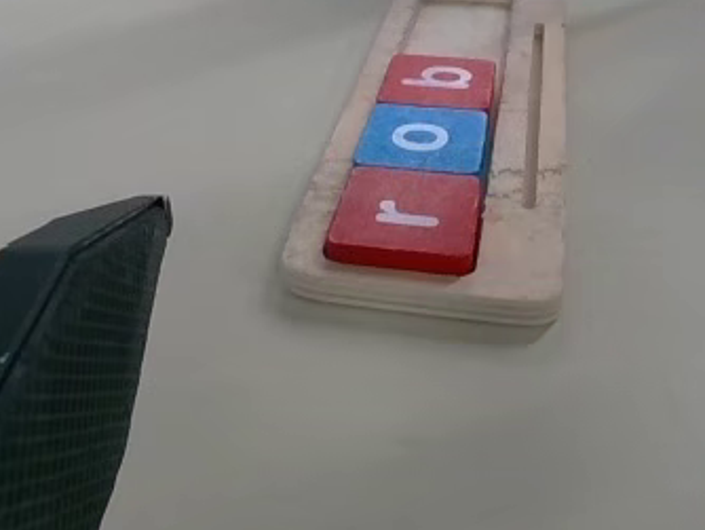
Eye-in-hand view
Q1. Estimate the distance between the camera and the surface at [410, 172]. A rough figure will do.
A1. I'd estimate 186 mm.

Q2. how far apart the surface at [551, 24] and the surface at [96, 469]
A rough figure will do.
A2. That's roughly 227 mm.

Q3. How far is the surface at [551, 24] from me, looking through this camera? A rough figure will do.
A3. The depth is 264 mm.

